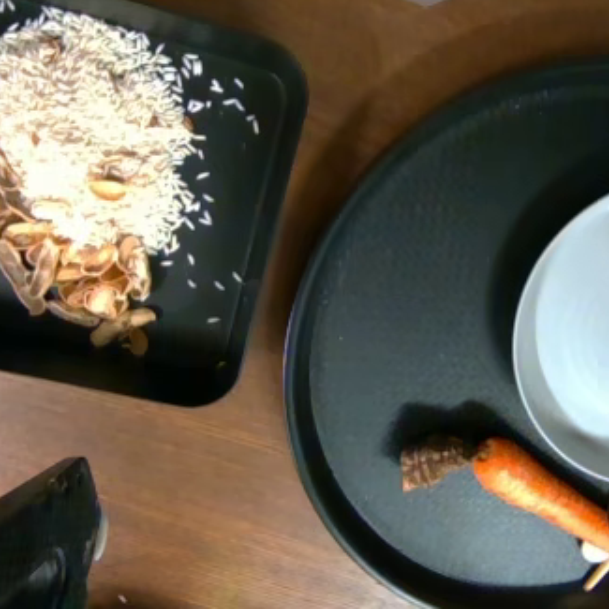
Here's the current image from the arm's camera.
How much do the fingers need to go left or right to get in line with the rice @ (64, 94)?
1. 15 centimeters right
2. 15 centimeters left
2
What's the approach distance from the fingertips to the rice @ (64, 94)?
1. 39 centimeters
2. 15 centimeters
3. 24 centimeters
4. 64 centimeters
3
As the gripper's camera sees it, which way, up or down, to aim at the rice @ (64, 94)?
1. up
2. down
1
